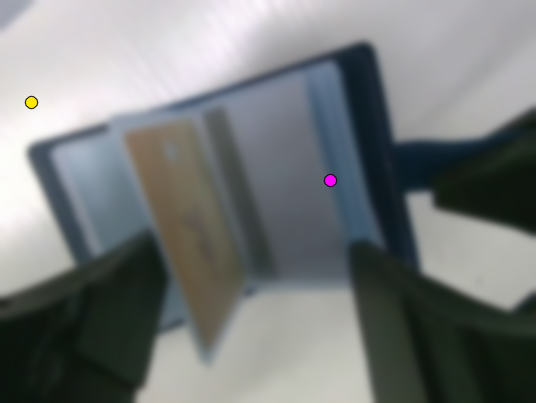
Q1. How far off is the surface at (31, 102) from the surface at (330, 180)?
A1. 5.2 in

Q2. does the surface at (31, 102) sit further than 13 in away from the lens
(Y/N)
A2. N

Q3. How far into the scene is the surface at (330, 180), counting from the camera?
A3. 5.9 in

